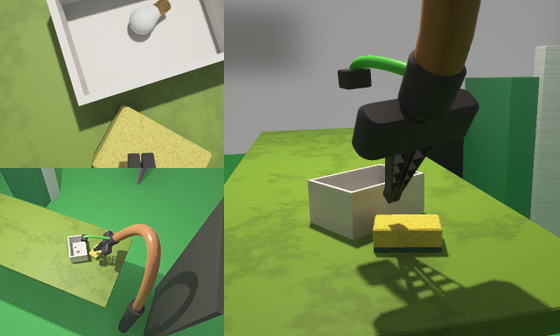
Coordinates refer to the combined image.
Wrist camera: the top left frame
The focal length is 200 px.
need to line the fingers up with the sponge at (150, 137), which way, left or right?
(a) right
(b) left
a
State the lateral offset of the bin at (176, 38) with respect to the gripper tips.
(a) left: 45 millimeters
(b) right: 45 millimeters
b
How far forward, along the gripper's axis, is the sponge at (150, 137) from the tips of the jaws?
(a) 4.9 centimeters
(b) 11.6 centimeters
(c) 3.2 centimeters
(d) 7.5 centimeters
c
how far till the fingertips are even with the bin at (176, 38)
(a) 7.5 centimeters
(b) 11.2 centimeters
b
